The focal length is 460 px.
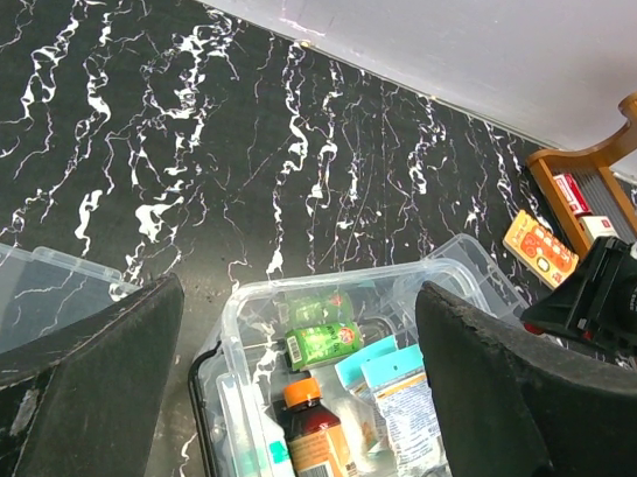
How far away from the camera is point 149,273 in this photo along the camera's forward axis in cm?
39.0

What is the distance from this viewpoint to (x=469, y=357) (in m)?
0.102

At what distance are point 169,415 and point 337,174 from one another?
1.058ft

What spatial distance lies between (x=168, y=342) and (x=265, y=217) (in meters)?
0.338

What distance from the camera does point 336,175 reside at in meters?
0.543

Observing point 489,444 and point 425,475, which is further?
point 425,475

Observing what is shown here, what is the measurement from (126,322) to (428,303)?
0.270 ft

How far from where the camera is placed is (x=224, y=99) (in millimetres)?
527

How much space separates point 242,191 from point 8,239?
0.212 m

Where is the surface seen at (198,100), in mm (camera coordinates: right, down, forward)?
(-135, -156, 509)

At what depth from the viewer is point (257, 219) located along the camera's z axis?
1.524ft

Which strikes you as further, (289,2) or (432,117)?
(432,117)

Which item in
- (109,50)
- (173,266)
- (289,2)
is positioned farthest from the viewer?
(289,2)

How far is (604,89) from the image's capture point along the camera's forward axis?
735 millimetres

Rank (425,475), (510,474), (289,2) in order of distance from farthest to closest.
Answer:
(289,2)
(425,475)
(510,474)

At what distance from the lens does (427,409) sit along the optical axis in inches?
15.11

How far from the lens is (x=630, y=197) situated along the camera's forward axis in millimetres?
825

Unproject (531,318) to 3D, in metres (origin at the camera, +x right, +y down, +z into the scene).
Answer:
(0.227, 0.086, 0.494)

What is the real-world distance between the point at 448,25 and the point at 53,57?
51.3cm

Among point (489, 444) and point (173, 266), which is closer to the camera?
point (489, 444)

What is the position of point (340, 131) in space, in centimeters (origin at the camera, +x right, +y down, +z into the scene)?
(2.7, -13.7, 58.4)

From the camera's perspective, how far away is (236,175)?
1.577ft

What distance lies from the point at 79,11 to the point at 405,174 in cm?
43.2
